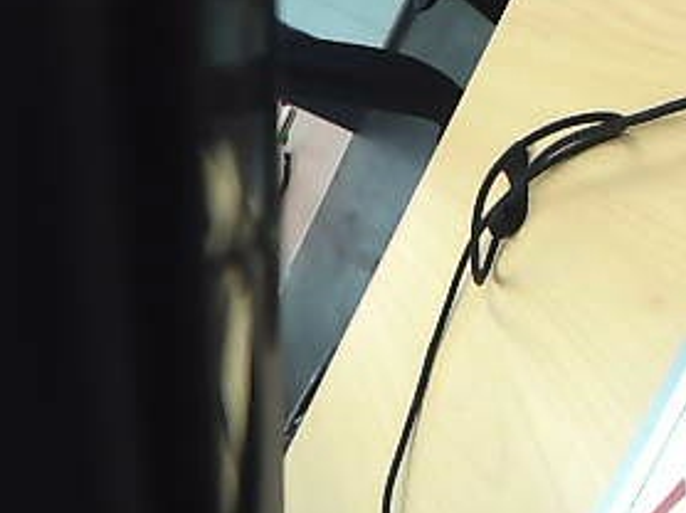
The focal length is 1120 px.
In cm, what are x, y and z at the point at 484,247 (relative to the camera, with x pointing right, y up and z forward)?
(6.3, 0.4, 50.0)

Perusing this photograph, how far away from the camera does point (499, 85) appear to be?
579mm

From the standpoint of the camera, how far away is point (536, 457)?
0.373 m

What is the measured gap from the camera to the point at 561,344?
39.1 cm

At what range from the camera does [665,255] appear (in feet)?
1.139

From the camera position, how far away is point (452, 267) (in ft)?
1.748

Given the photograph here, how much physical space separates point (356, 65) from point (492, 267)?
111.5 cm

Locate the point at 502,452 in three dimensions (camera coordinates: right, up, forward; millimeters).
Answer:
(56, -69, 399)

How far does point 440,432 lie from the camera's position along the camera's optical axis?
0.464m

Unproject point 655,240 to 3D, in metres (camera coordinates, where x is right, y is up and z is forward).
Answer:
(0.098, 0.005, 0.357)

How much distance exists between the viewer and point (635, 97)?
0.415 metres

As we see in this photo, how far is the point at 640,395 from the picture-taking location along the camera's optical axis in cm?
32.7

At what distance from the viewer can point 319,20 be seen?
5083 mm
